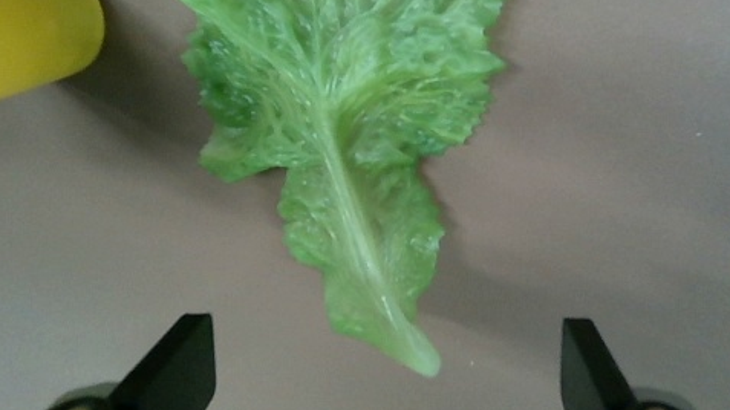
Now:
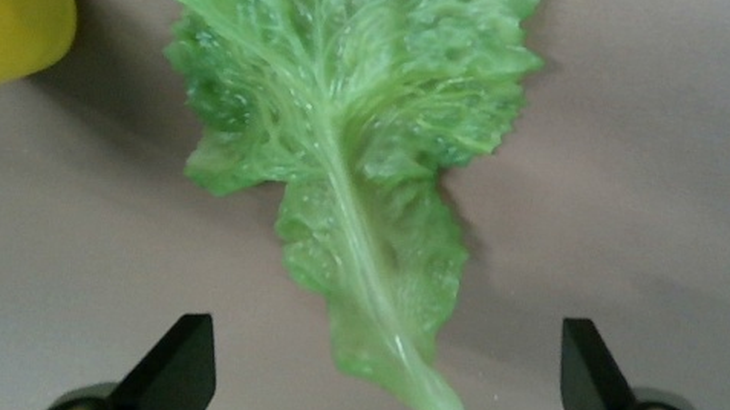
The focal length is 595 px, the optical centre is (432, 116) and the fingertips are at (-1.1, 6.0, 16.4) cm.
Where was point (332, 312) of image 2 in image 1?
[327, 281]
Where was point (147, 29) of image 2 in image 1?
[166, 39]
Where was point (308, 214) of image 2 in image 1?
[307, 196]
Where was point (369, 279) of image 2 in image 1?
[360, 248]
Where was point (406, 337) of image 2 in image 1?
[391, 297]
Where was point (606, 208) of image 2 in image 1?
[564, 191]
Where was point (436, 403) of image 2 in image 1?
[417, 353]
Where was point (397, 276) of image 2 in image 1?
[383, 247]
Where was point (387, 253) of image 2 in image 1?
[375, 228]
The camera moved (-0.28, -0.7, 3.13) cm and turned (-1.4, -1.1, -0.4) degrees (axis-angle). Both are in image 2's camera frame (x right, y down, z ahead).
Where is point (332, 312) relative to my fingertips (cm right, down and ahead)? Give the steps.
Match in image 1: (327, 281)
Lens distortion: small
Without the rotation = (327, 281) rotated by (1.4, 1.1, 0.4) degrees = (338, 264)
Parallax in y = 264 - 312 = -48 px
Pixels from centre = 264 - 116 = 148 px
Depth = (focal length × move down - pixels from centre × move ahead) / parallax = (595 × (-0.7) - 148 × 3.13) / (-48) = (-416.5 - 463.24) / (-48) = -879.74 / (-48) = 18.3 cm
Right of the camera = (x - centre x) × depth / focal length = (332 - 432) × 18.3 / 595 = -3.1 cm
Down from the camera = (y - centre y) × depth / focal length = (312 - 116) × 18.3 / 595 = 6.0 cm
Offset = (right, down, depth) - fingertips = (-3.1, 6.0, 18.3) - (-1.1, 6.0, 16.4) = (-2.0, 0.0, 1.9) cm
Would the fingertips close on that exact spot? no
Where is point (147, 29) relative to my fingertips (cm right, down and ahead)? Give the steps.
Match in image 1: (166, 39)
Lens distortion: small
Without the rotation = (166, 39) rotated by (1.4, 1.1, 0.4) degrees = (179, 23)
Parallax in x = 179 - 147 = 32 px
Pixels from centre = 179 - 432 = -253 px
Depth = (focal length × move right - pixels from centre × move ahead) / parallax = (595 × (-0.28) - (-253) × 3.13) / 32 = (-166.6 - (-791.89)) / 32 = 625.29 / 32 = 19.5 cm
Right of the camera = (x - centre x) × depth / focal length = (147 - 432) × 19.5 / 595 = -9.3 cm
Down from the camera = (y - centre y) × depth / focal length = (29 - 116) × 19.5 / 595 = -2.9 cm
Offset = (right, down, depth) - fingertips = (-9.3, -2.9, 19.5) - (-1.1, 6.0, 16.4) = (-8.2, -8.9, 3.1) cm
Would the fingertips close on that exact spot? no
